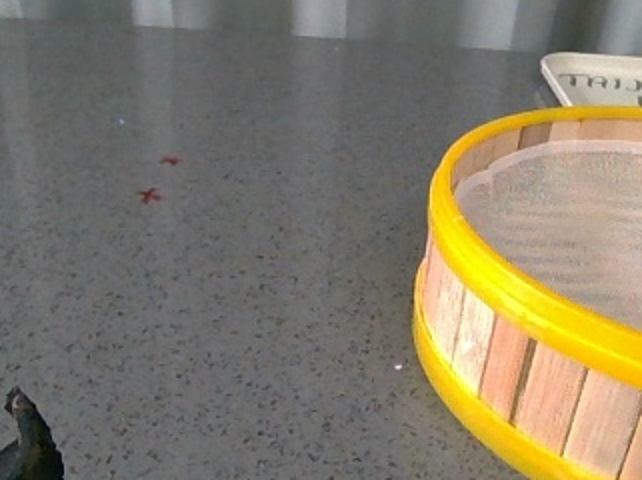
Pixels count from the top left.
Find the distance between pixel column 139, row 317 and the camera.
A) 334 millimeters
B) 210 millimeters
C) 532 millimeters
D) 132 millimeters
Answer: A
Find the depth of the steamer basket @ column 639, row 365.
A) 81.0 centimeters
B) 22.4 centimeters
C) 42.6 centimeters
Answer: B
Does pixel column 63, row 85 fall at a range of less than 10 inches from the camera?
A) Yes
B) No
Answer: B
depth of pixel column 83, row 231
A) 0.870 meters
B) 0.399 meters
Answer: B
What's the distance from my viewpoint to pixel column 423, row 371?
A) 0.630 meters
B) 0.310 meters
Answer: B
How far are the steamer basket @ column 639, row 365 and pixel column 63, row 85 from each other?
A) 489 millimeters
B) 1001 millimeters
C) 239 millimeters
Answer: A
